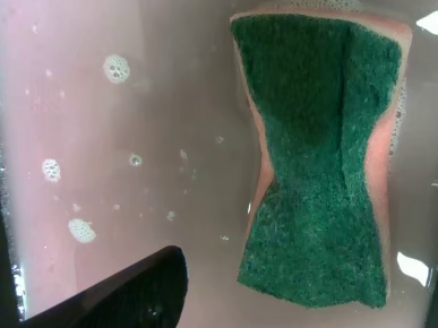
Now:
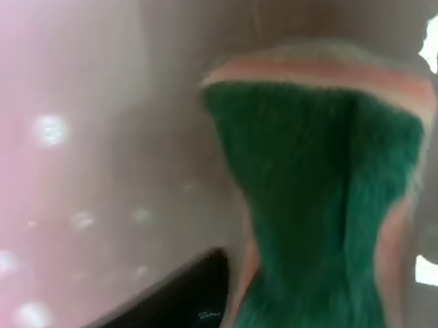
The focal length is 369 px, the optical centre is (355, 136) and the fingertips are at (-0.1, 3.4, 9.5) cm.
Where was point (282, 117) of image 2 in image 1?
[293, 39]
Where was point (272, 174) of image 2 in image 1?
[286, 86]
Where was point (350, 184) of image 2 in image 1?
[345, 92]
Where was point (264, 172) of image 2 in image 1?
[280, 84]
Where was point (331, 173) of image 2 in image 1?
[331, 82]
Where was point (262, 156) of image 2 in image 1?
[277, 71]
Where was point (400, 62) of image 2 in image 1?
[386, 12]
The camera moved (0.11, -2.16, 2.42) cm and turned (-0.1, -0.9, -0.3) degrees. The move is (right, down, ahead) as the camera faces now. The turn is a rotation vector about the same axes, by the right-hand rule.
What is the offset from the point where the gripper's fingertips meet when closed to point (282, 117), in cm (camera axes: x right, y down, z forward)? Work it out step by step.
Match in image 1: (293, 39)
Lens distortion: small
With the camera's turn undone = (293, 39) rotated by (0.1, 0.9, 0.3) degrees = (299, 38)
Shift in y = 38 − 117 = -79 px
Pixels from centre = 38 − 136 = -98 px
Depth = (focal length × move down − pixels from centre × move ahead) ÷ shift = (369 × (-2.16) − (-98) × 2.42) ÷ (-79) = (-797.04 − (-237.16)) ÷ (-79) = -559.88 ÷ (-79) = 7.1 cm
Right of the camera = (x − centre x) × depth ÷ focal length = (282 − 355) × 7.1 ÷ 369 = -1.4 cm
Down from the camera = (y − centre y) × depth ÷ focal length = (117 − 136) × 7.1 ÷ 369 = -0.4 cm
From the fingertips = (right, down, depth) − fingertips = (-1.4, -0.4, 7.1) − (-0.1, 3.4, 9.5) = (-1.3, -3.8, -2.4) cm
Between the fingers? no
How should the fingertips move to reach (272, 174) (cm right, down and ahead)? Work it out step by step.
Match in image 1: (286, 86)
Lens distortion: small
With the camera's turn undone = (286, 86) rotated by (0.1, 0.9, 0.3) degrees = (292, 85)
Shift in y = 85 − 174 = -89 px
Pixels from centre = 85 − 136 = -51 px
Depth = (focal length × move down − pixels from centre × move ahead) ÷ shift = (369 × (-2.16) − (-51) × 2.42) ÷ (-89) = (-797.04 − (-123.42)) ÷ (-89) = -673.62 ÷ (-89) = 7.6 cm
Right of the camera = (x − centre x) × depth ÷ focal length = (272 − 355) × 7.6 ÷ 369 = -1.7 cm
Down from the camera = (y − centre y) × depth ÷ focal length = (174 − 136) × 7.6 ÷ 369 = 0.8 cm
From the fingertips = (right, down, depth) − fingertips = (-1.7, 0.8, 7.6) − (-0.1, 3.4, 9.5) = (-1.6, -2.6, -1.9) cm
Between the fingers? no
